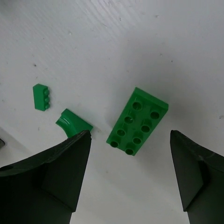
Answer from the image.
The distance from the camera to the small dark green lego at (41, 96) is 0.163m.
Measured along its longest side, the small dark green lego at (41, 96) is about 0.025m.
